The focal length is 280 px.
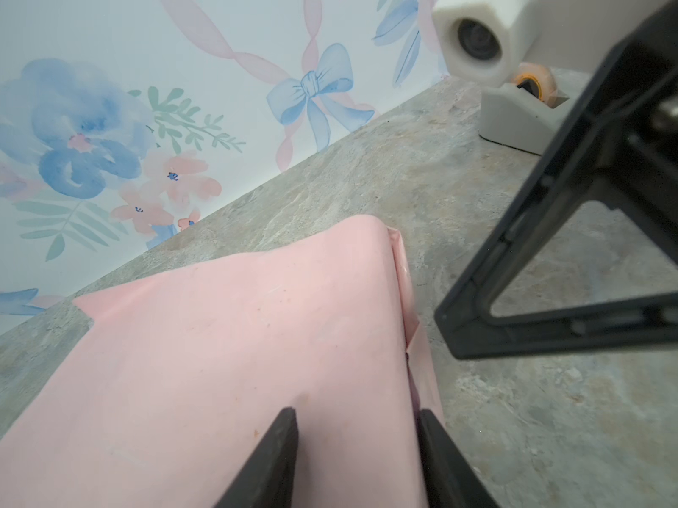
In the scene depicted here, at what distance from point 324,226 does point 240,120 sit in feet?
0.767

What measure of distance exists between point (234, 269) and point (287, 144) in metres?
0.359

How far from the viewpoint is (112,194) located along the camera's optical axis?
1.388 ft

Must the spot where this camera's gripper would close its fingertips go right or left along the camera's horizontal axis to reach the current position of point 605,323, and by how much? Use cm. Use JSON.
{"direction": "right", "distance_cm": 5.3}

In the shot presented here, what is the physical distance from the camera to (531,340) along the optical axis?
68 millimetres

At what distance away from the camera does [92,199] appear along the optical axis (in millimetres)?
416

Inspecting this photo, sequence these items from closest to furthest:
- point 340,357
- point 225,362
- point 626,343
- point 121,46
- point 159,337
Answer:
point 626,343
point 340,357
point 225,362
point 159,337
point 121,46

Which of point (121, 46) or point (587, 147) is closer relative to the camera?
point (587, 147)

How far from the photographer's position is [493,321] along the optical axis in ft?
0.243

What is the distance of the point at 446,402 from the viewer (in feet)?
0.511

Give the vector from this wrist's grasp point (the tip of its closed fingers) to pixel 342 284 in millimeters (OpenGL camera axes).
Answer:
(-4, 40, -35)

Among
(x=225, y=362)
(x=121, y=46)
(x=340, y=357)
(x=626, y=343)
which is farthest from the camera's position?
(x=121, y=46)

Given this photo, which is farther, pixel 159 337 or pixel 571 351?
pixel 159 337

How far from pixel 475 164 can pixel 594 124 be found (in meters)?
0.253

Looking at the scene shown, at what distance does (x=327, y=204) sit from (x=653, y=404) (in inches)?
11.91

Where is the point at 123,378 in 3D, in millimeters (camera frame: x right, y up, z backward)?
(-101, -55, -142)

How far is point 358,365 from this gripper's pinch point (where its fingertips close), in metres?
0.017

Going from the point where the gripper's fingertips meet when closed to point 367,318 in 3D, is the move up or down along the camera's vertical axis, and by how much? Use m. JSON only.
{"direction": "up", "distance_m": 0.029}

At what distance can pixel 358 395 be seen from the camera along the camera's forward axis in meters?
0.093

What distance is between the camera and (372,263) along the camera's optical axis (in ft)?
0.421

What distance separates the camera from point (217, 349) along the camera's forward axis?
0.435ft

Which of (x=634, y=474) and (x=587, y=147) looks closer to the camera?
(x=587, y=147)

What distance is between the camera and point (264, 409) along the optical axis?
0.106 m

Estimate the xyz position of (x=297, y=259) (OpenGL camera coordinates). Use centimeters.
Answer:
(-2.1, -0.3, -15.0)

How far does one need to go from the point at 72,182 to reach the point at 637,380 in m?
0.582

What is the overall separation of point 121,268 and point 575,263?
1.761ft

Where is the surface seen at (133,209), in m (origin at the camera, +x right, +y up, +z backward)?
(-0.296, 0.060, -0.439)
